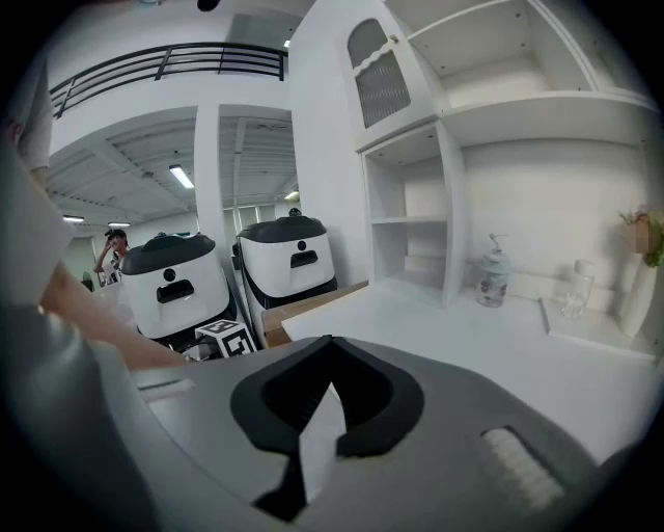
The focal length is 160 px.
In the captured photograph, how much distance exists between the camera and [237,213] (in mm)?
4143

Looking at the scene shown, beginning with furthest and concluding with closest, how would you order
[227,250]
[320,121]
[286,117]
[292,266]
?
[286,117] → [227,250] → [320,121] → [292,266]

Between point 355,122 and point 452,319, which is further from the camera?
point 355,122

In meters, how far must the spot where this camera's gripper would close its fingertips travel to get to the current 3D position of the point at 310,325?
0.319

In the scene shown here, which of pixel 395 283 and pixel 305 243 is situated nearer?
pixel 395 283

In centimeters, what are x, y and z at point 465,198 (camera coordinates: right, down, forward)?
(40.6, -19.3, 38.1)

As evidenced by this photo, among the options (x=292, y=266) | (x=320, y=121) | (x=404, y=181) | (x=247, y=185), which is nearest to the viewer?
(x=404, y=181)

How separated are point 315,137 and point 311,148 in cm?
9.7

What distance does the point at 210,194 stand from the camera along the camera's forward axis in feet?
3.416

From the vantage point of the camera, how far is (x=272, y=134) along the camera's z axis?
6.073 feet

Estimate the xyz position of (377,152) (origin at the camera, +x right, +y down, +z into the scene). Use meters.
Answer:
(0.143, -0.361, 0.447)

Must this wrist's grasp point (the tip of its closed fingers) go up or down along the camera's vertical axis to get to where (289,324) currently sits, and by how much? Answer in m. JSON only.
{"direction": "down", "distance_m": 0.121}

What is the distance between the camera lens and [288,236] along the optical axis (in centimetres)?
76.8

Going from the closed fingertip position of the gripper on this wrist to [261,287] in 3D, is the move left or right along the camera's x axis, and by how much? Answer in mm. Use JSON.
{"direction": "left", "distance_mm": 365}

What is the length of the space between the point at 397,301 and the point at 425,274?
244 millimetres

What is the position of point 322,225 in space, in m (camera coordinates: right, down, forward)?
(-0.071, -0.217, 0.937)

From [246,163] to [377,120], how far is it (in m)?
3.211

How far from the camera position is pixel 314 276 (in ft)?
2.880

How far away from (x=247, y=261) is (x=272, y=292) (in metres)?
0.231

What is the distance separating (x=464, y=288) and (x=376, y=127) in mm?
604

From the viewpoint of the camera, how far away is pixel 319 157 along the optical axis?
3.471 ft

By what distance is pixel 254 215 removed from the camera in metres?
4.402

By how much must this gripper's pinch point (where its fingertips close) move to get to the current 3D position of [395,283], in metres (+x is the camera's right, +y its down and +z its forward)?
(0.245, 0.029, 0.468)

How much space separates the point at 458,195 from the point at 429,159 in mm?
276

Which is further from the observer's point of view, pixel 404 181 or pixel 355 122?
pixel 404 181

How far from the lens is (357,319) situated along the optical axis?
40.3cm

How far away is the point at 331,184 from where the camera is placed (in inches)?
40.16
